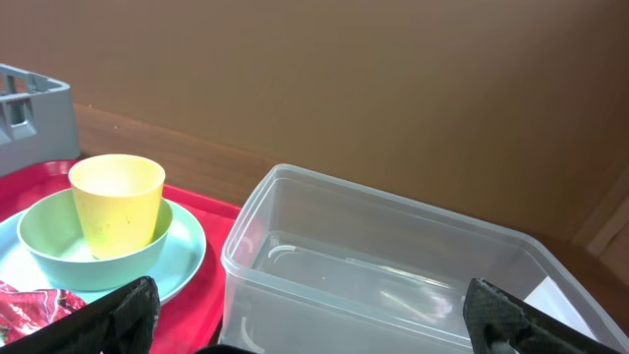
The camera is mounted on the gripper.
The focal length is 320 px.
Would a small rightward step of the gripper, as seen by the wrist camera, shrink its side-to-side gap to the yellow cup at (116, 181)?
No.
Would at least one of these be false in the camera view: 'the red printed snack wrapper at (31, 309) is right of the gripper', 'the gripper is left of the red printed snack wrapper at (31, 309)'?
Yes.
